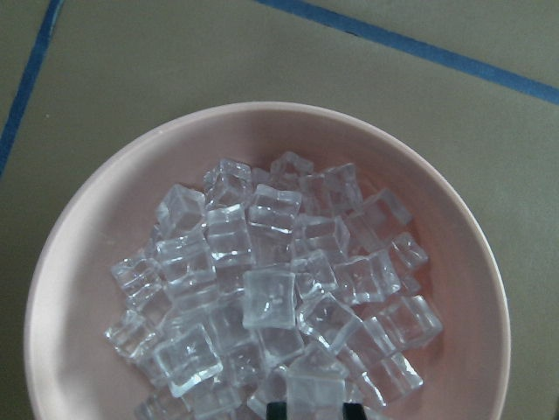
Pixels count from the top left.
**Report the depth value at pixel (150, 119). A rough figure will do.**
0.27 m

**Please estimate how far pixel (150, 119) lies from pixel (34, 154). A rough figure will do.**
0.08 m

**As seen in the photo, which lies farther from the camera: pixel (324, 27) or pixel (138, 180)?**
pixel (324, 27)

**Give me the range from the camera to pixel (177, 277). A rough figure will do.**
0.21 m

